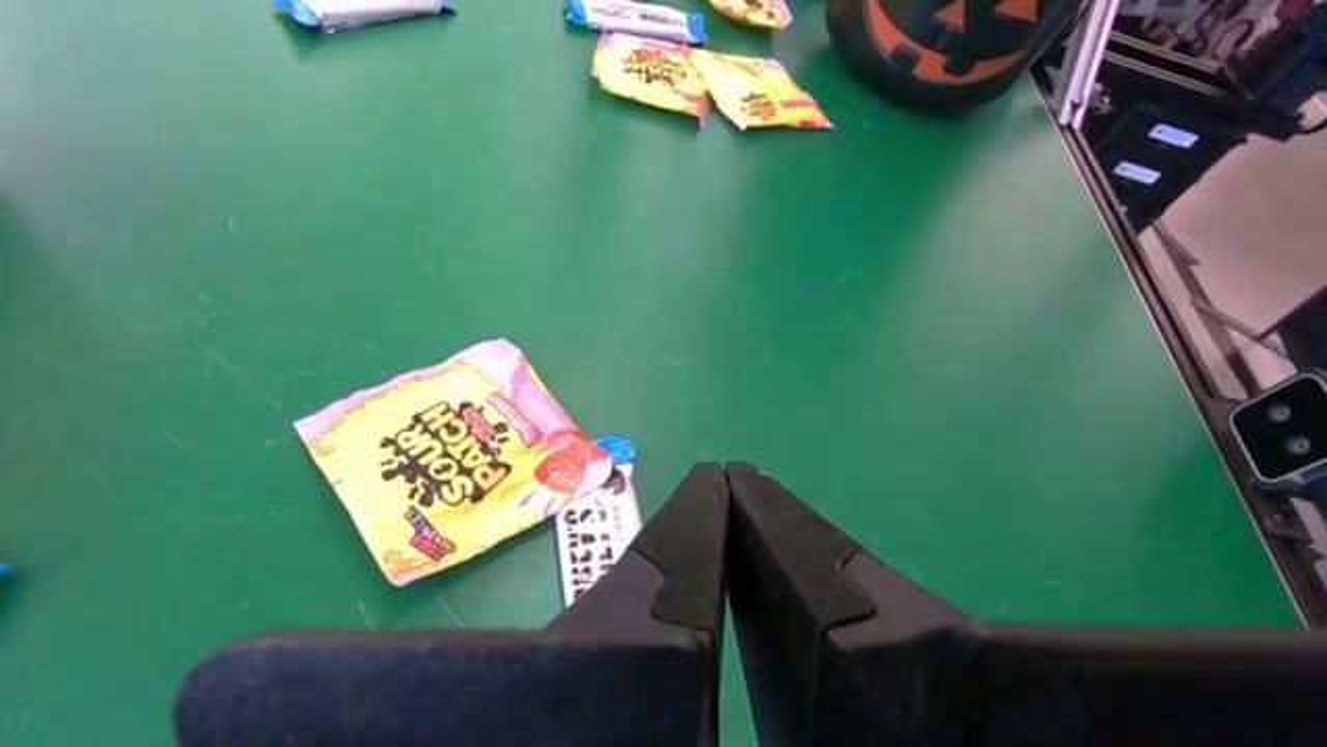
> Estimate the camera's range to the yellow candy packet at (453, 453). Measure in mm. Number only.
221
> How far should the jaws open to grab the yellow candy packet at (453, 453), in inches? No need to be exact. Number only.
3
